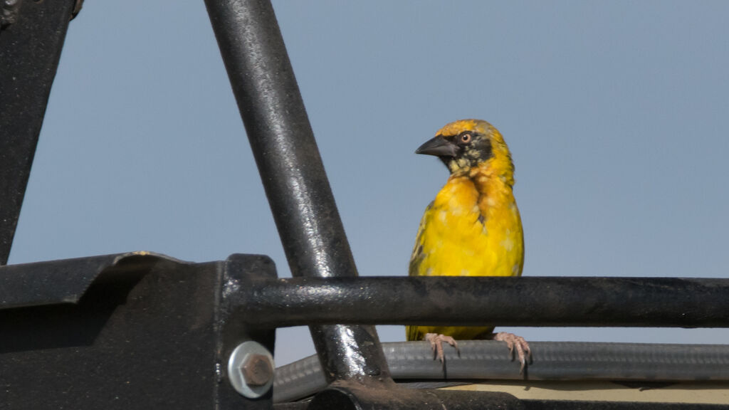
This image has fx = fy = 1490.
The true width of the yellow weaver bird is 4.4 cm.
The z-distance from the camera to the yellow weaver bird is 65.3 cm.
